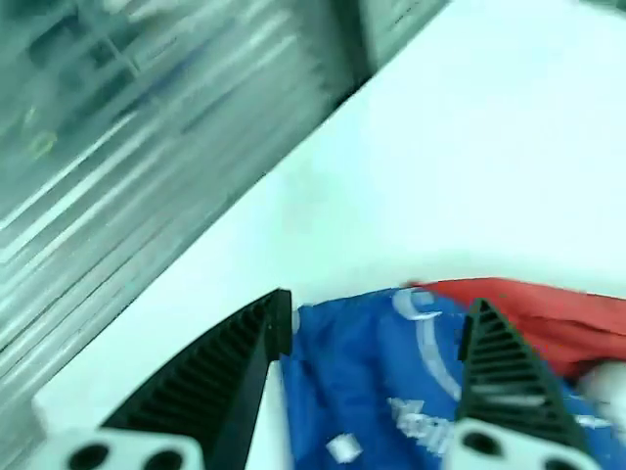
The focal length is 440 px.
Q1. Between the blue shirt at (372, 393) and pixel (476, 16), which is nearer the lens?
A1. blue shirt at (372, 393)

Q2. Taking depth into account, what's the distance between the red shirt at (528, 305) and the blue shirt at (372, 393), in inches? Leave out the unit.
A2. 4.9

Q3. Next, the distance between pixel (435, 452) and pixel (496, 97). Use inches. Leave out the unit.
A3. 11.6

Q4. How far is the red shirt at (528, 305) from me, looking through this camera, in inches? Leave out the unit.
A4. 11.9

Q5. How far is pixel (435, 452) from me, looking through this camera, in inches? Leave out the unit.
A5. 11.1

